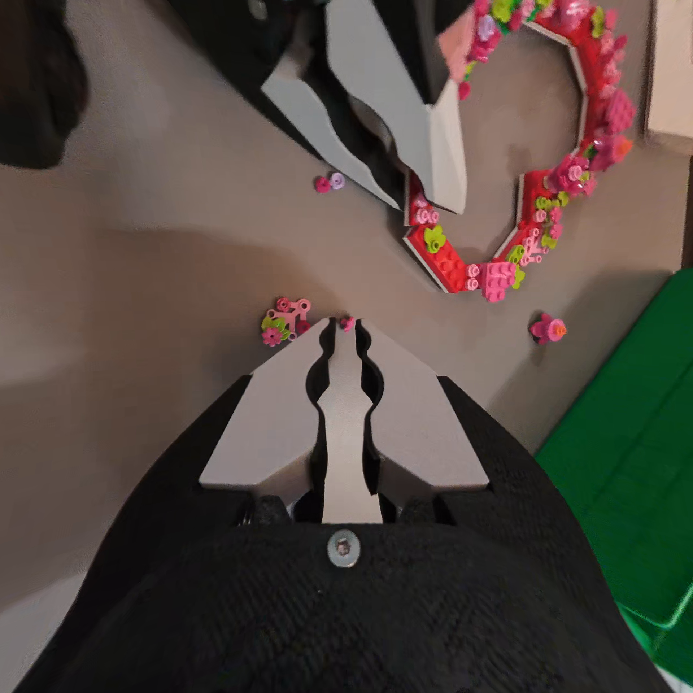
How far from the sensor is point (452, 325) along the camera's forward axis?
0.648ft

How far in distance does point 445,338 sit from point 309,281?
0.10 m

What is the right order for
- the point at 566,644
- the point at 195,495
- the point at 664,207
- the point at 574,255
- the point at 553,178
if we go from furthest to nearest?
the point at 664,207, the point at 574,255, the point at 553,178, the point at 195,495, the point at 566,644

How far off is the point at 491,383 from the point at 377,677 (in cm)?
20.7

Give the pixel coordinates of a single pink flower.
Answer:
(548,330)

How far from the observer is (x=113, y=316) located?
13.5 cm

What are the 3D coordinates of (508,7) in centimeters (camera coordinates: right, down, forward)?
(8.1, -16.9, 14.5)

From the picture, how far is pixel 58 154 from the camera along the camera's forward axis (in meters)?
0.08

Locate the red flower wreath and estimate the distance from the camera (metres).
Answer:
(551,180), 0.176 metres

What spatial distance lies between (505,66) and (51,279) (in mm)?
274

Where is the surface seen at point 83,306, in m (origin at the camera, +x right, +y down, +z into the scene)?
(-0.118, -0.018, 0.130)

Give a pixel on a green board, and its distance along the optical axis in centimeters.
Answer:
(618,450), 20.0 centimeters

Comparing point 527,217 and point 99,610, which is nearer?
point 99,610

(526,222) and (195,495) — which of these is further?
(526,222)

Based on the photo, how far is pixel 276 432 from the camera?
76 millimetres

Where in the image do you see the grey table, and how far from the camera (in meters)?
(157, 262), 0.137 meters

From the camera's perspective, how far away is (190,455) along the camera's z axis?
0.231ft

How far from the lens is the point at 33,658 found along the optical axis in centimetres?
14.3

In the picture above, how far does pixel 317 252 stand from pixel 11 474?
0.574ft

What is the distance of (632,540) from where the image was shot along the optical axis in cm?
16.4

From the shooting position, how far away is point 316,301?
0.540ft
